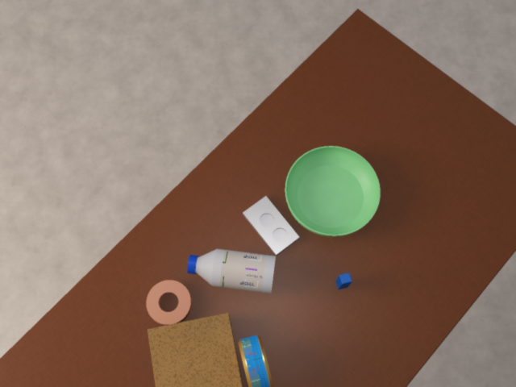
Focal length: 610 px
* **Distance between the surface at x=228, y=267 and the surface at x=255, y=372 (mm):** 167 mm
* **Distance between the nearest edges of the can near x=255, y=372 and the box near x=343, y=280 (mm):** 150 mm
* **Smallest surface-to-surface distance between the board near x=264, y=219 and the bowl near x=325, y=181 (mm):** 18 mm
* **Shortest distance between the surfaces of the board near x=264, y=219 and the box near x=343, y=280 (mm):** 92 mm
